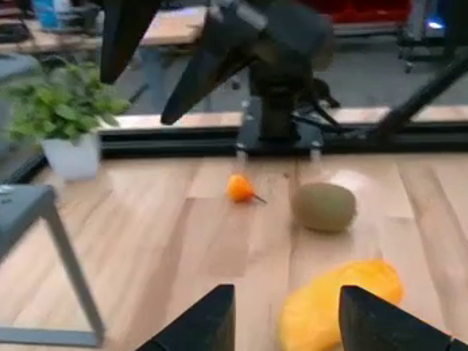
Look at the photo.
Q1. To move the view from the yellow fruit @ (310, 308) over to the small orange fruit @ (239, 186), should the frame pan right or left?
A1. left

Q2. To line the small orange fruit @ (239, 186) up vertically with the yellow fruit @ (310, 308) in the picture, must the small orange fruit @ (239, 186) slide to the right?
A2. yes

